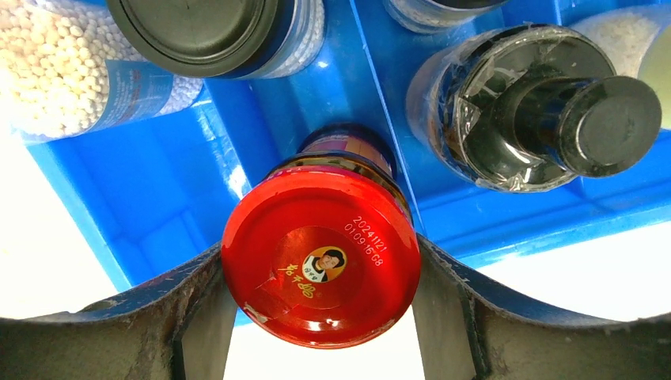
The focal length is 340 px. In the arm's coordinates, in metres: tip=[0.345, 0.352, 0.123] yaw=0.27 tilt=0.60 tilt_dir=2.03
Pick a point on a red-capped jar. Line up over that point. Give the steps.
Red-capped jar: pixel (320, 248)
Going straight down, the gripper lands at: (326, 239)
Gap right in the picture ≈ 0.004 m
Gap up in the picture ≈ 0.015 m (as if seen from straight overhead; perspective puts the point's pixel below the landing spot)
Picture right, in the arm's axes = (cos(yaw), sin(yaw)) = (cos(0.27), sin(0.27)) = (0.964, 0.267)
Picture up, in the arm's axes = (-sin(yaw), cos(yaw)) = (-0.267, 0.964)
Move = gap right · picture right + gap up · picture up = 0.004 · (0.964, 0.267) + 0.015 · (-0.267, 0.964) = (0.000, 0.016) m
Target = tip + move = (0.345, 0.352) + (0.000, 0.016) = (0.345, 0.368) m
Length of the move = √(0.000² + 0.016²) = 0.016 m
Lined up already (within 0.02 m)? 0.016 < 0.02, so yes
